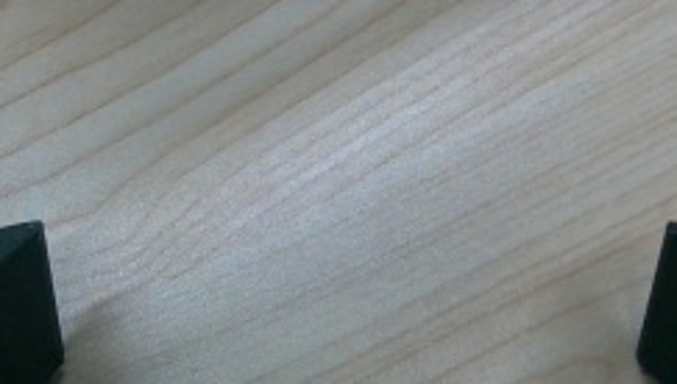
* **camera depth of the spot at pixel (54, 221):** 132 mm
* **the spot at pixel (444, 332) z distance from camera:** 127 mm
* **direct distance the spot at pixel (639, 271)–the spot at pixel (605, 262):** 7 mm
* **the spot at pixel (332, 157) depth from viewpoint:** 147 mm
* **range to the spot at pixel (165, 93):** 152 mm
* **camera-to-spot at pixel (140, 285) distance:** 126 mm
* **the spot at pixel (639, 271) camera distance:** 138 mm
